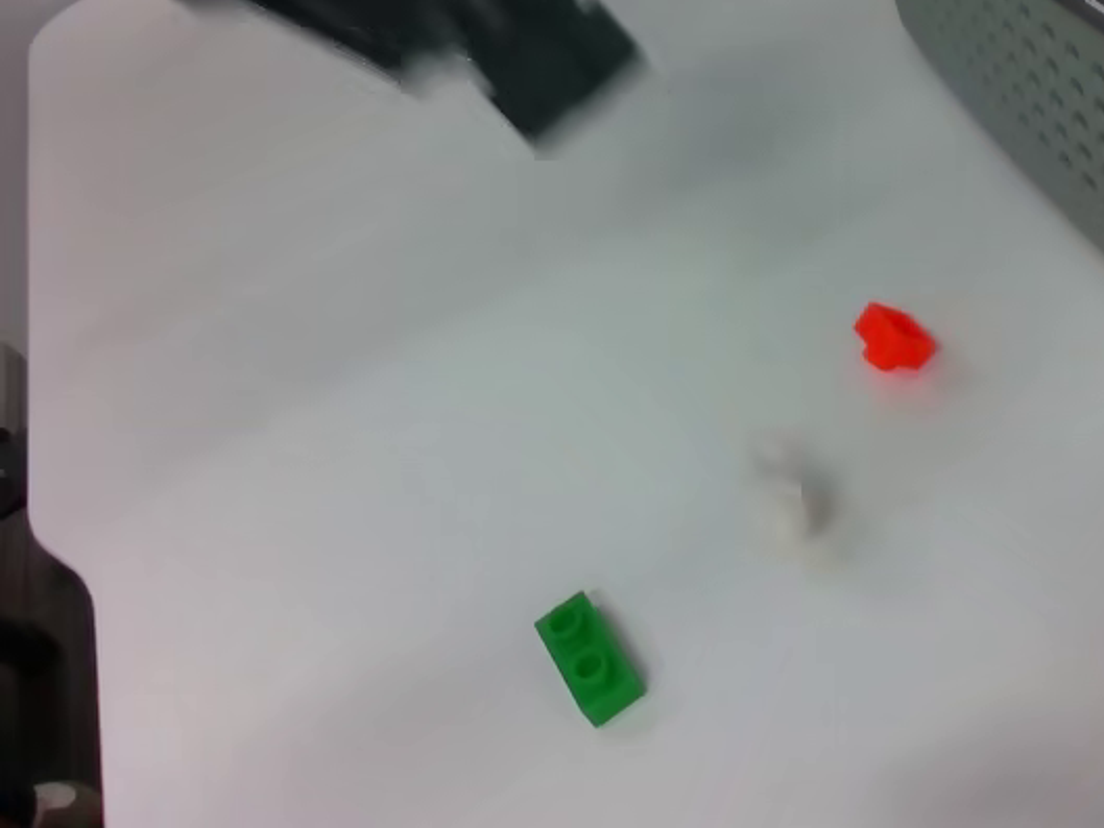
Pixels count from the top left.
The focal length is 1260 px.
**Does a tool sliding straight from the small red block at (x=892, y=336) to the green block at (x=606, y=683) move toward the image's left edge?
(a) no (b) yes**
(b)

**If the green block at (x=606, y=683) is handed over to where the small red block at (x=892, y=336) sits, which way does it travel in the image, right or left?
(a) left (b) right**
(b)

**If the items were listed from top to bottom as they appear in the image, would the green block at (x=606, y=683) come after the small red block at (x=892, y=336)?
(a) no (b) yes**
(b)

